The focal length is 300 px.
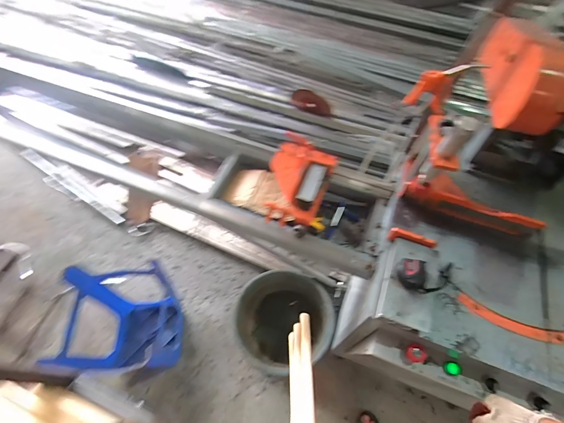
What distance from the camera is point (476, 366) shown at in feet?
2.350

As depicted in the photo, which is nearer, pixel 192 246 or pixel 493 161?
pixel 493 161

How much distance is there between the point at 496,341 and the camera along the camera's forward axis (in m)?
0.661

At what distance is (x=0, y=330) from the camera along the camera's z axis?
1.314 meters

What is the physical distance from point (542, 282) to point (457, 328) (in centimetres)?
28.9

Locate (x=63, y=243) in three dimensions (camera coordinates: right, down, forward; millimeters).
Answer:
(-1140, 169, 1565)

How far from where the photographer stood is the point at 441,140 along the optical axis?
65.2 cm

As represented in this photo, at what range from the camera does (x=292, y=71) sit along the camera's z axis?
7.072ft

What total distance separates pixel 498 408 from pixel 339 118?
161.0 centimetres

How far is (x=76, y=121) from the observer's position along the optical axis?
2.150 m

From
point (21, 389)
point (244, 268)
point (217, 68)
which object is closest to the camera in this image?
point (21, 389)

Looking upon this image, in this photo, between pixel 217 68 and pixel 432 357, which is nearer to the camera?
pixel 432 357

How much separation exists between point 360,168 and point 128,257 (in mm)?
1362

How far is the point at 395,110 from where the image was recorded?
2039 millimetres

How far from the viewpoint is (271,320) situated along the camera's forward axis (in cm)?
132.1

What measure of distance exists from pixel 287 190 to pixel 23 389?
0.882m

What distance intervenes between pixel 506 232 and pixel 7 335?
6.216 feet

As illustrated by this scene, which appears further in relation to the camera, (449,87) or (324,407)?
(324,407)

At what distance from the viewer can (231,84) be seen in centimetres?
212.7

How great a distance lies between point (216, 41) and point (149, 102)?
33.10 inches

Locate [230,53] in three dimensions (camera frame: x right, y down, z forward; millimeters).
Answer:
(-410, -1258, 2389)

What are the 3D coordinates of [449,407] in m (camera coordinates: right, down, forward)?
(0.660, 0.772, 1.180)

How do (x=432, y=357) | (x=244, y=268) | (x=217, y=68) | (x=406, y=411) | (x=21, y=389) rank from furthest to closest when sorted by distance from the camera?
(x=217, y=68) → (x=244, y=268) → (x=406, y=411) → (x=21, y=389) → (x=432, y=357)
